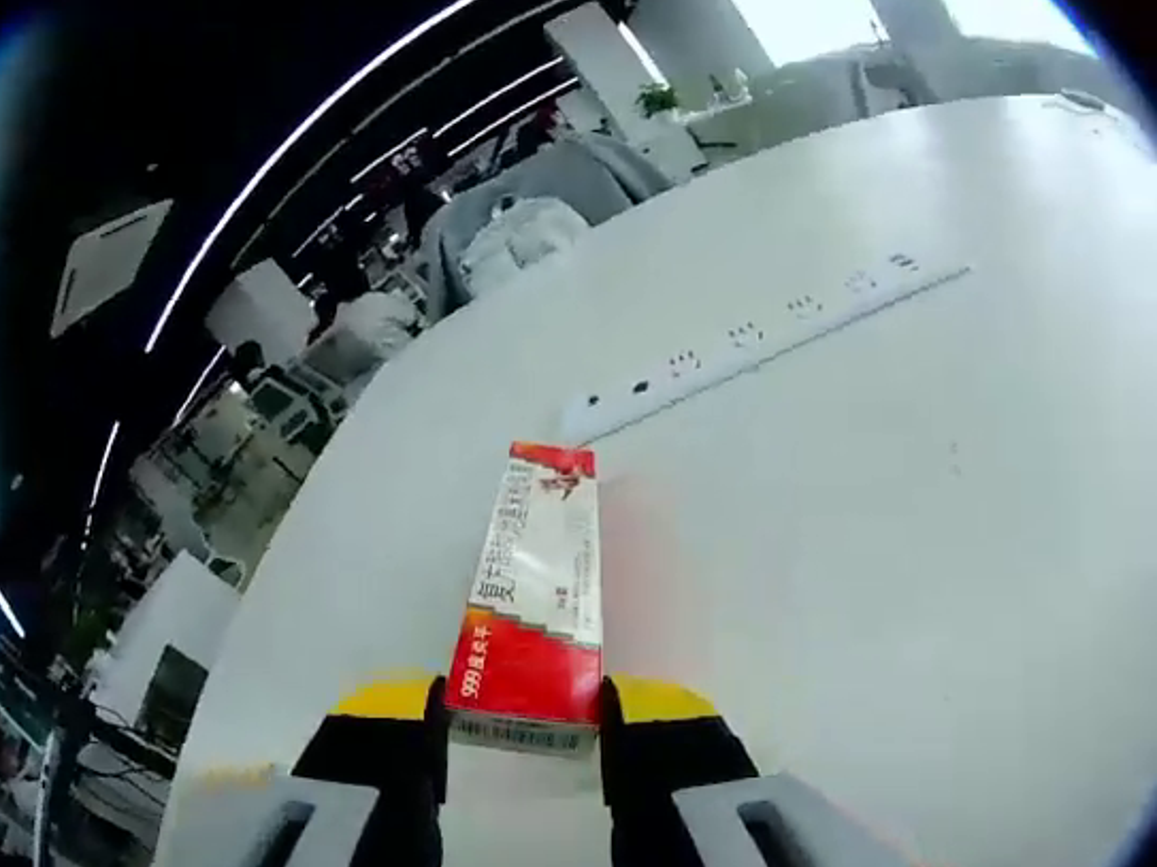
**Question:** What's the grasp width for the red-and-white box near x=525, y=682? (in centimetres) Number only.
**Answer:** 3.8

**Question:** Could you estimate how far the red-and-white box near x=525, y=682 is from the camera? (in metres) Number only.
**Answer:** 0.108

